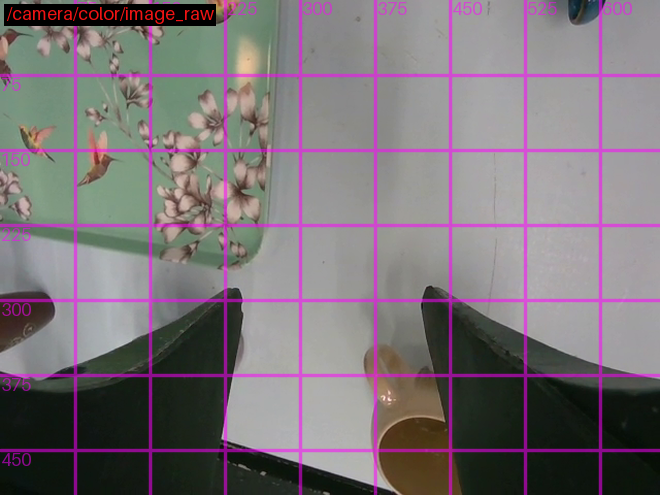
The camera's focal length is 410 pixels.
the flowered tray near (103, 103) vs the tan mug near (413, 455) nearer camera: the tan mug
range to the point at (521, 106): 32.2 cm
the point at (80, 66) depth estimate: 41.7 cm
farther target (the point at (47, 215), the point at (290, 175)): the point at (47, 215)
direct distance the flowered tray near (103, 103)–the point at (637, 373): 56.7 cm
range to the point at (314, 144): 37.3 cm
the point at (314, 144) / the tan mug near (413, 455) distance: 29.0 cm
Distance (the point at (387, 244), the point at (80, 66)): 36.7 cm
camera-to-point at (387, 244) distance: 37.3 cm
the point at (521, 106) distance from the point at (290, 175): 20.7 cm
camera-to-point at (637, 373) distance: 33.7 cm
